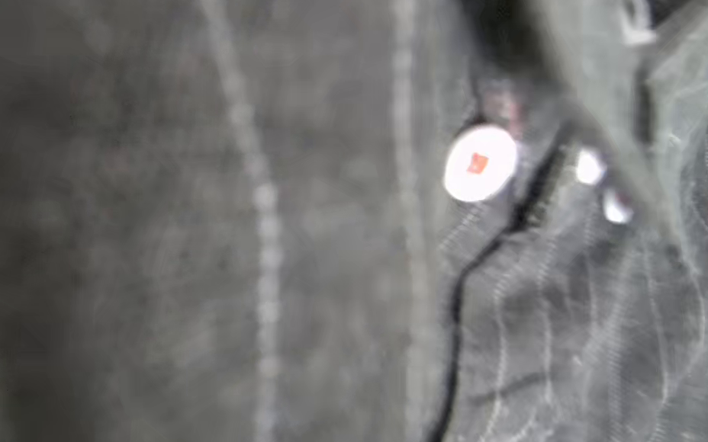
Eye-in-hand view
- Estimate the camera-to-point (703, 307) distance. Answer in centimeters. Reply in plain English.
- Looks like 15.2 centimeters.
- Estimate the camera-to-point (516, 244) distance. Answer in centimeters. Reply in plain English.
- Looks like 10.0 centimeters.
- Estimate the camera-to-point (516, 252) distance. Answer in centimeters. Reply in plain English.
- Looks like 10.1 centimeters.
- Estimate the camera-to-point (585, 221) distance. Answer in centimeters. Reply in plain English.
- Looks like 11.4 centimeters.
